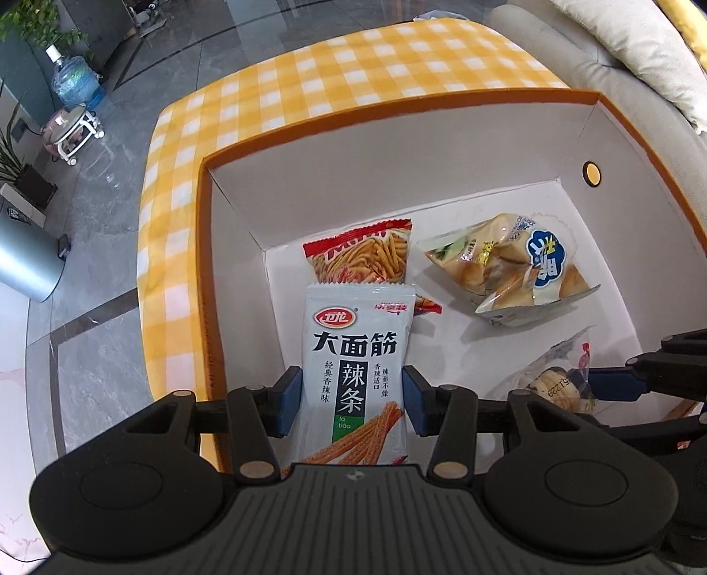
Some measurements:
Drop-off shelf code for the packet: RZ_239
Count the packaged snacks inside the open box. There are four packaged snacks in the box.
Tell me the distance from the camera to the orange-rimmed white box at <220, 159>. Roughly 166 millimeters
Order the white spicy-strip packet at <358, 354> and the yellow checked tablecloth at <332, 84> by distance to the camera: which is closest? The white spicy-strip packet
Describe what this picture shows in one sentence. A black gripper with blue pads is positioned around a white snack packet in an open white box with an orange-brown rim, which sits on a yellow and white checked cloth beside a light-coloured sofa.
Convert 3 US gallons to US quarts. 3 US gallons is 12 US quarts.
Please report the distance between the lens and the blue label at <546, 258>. Roughly 183 millimeters
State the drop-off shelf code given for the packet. The drop-off shelf code is RZ_239.
